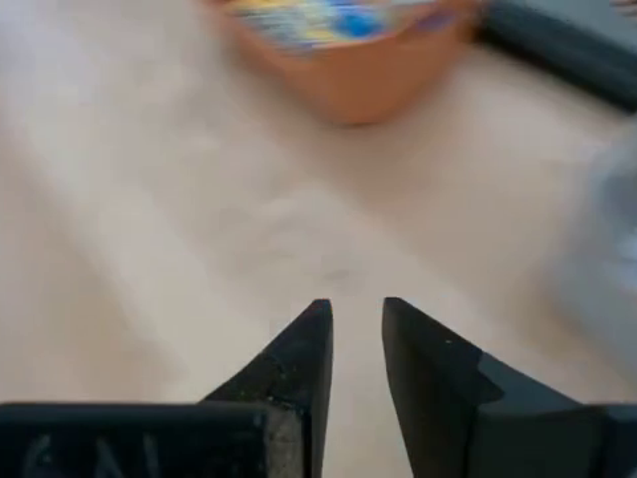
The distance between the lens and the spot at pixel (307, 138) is 0.292 m.
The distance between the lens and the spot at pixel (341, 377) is 0.215 m.
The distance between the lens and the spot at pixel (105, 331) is 0.246 m.
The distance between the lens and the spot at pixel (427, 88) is 0.292 m.
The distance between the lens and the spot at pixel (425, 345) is 0.077 m.
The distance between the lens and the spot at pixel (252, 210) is 0.271 m.
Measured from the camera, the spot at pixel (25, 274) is 0.272 m away.
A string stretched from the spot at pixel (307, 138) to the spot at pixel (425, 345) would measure 0.234 m.
